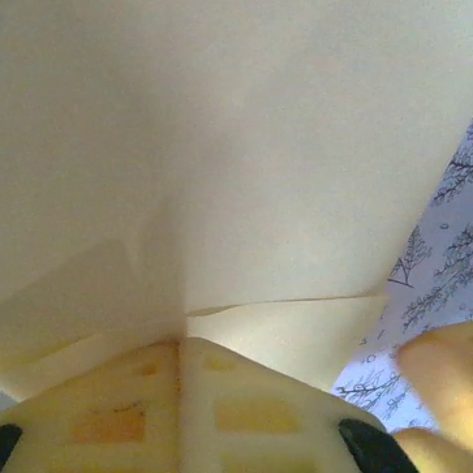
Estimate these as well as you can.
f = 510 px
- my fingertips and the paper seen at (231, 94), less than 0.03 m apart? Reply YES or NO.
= NO
